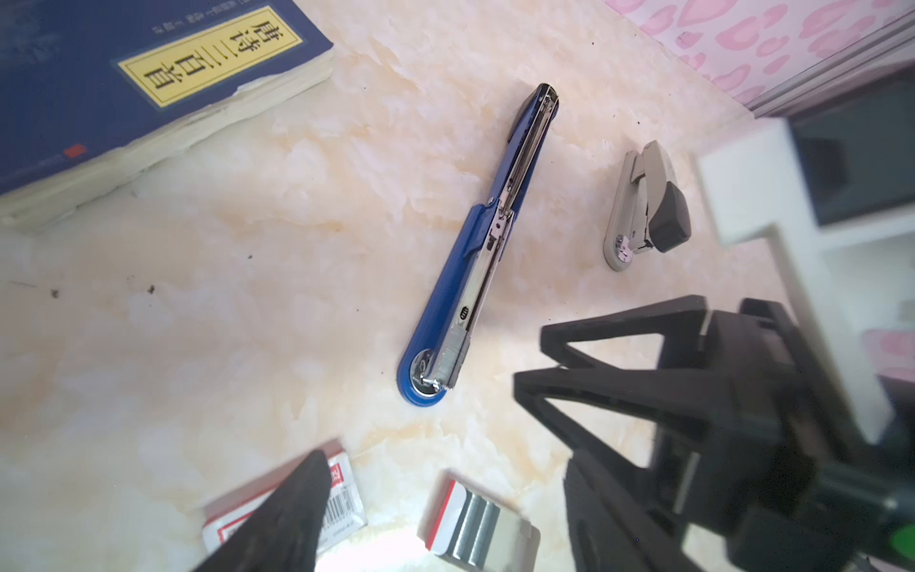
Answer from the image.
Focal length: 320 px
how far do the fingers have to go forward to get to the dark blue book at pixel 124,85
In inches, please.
5.0 inches from the fingertips.
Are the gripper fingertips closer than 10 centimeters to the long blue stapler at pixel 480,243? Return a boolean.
false
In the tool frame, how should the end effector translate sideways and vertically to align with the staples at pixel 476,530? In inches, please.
It's 0.9 inches to the right and 5.6 inches down.
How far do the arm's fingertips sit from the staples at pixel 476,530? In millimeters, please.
Looks like 156 millimeters.
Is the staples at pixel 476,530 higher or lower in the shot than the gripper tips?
In the shot, the staples at pixel 476,530 appears lower than the gripper tips.
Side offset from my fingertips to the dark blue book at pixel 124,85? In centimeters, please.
Roughly 16.0 centimeters to the left.
